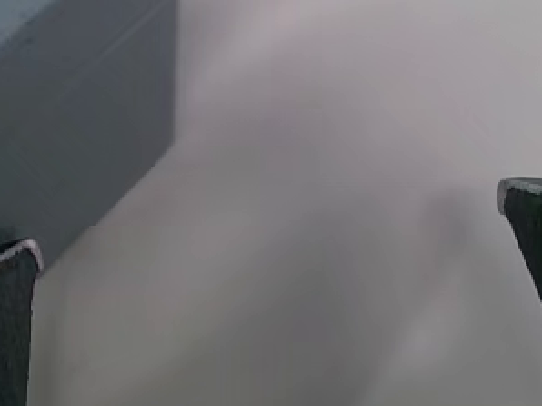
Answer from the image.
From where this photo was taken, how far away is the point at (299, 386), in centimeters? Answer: 12.0
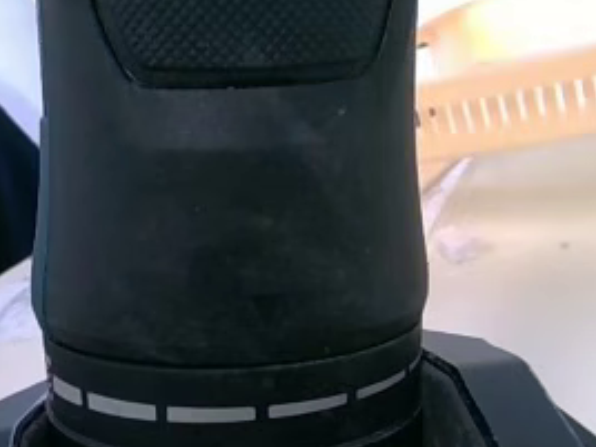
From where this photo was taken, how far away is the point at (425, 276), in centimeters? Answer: 8.2
